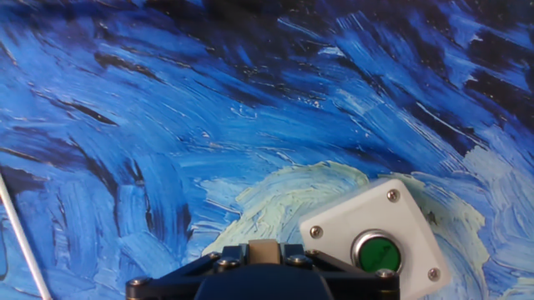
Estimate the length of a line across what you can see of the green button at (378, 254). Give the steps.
Real size: about 2.3 cm
Opposite edges: (358, 255), (399, 254)
Size in the image = sqrt((399 - 358)^2 + (255 - 254)^2) = 41 px
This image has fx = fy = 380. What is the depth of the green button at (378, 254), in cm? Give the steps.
Depth = focal length * real size / size in the image = 380 * 2.3 / 41 = 21.3 cm
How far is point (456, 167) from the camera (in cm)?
28.9
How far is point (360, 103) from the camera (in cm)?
30.0
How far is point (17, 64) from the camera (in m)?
0.32
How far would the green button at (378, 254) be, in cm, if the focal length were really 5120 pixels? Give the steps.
Depth = focal length * real size / size in the image = 5120 * 2.3 / 41 = 287.2 cm
